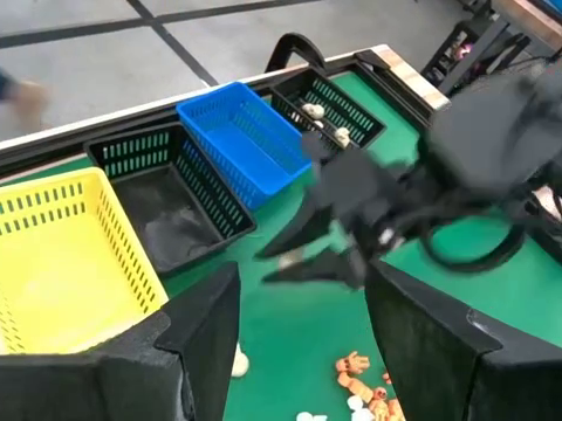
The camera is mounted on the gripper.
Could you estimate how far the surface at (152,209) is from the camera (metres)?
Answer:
0.407 metres
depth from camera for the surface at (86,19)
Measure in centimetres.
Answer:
187.7 centimetres
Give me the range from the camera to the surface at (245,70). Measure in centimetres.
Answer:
215.2 centimetres
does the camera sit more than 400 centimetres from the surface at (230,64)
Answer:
No
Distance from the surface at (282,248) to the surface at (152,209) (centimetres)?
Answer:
16.9 centimetres
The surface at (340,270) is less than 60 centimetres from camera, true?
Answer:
Yes
